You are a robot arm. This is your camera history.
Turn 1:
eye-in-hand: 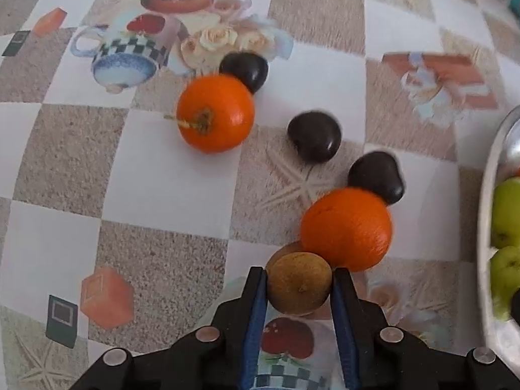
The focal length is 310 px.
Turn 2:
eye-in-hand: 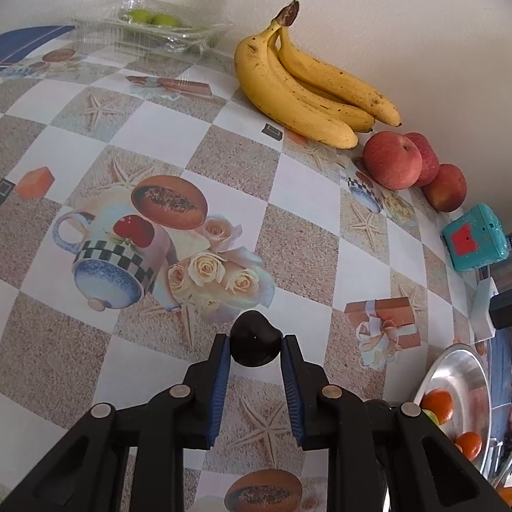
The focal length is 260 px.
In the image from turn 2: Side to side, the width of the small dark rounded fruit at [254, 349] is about 3cm.
